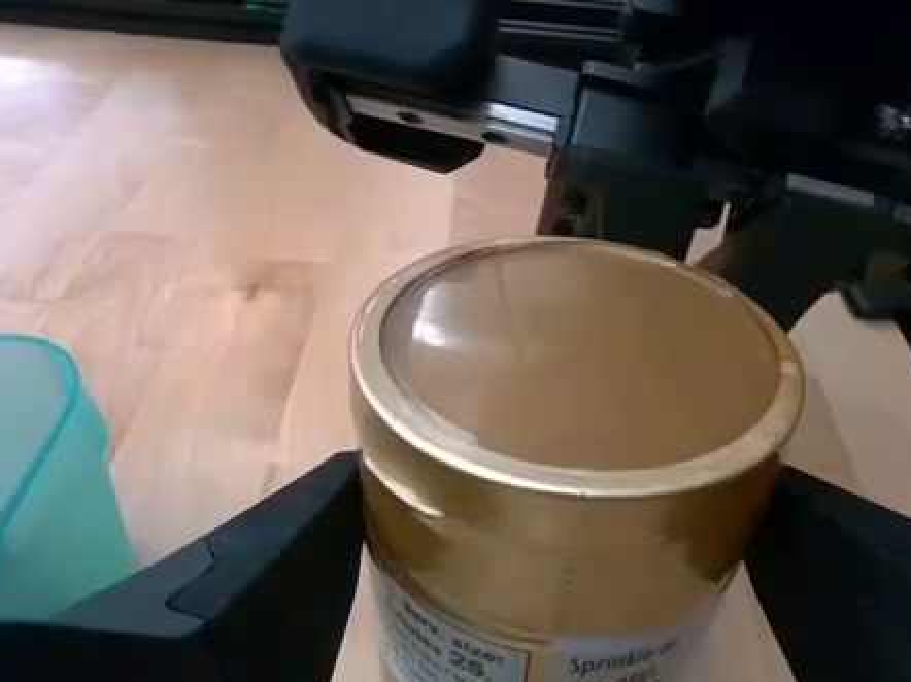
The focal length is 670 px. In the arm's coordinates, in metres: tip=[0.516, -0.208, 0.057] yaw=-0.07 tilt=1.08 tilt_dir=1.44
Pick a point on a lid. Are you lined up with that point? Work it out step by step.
Lid: at (571, 363)
Going straight down, the gripper lands at: (545, 493)
Error right in the image ≈ -0.002 m
Error up in the image ≈ 0.000 m
Image right, in the arm's axes = (cos(yaw), sin(yaw)) = (cos(-0.07), sin(-0.07)) = (0.998, -0.070)
Image up, in the arm's axes = (-sin(yaw), cos(yaw)) = (0.070, 0.998)
Move = error right × image right + error up × image up = -0.002 × (0.998, -0.070) + 0.000 × (0.070, 0.998) = (-0.002, 0.000) m
Goal = tip + move = (0.516, -0.208) + (-0.002, 0.000) = (0.514, -0.208) m
Length of the move = √((-0.002)² + 0.000²) = 0.002 m
Lined up (within 0.02 m)? 0.002 < 0.02, so yes
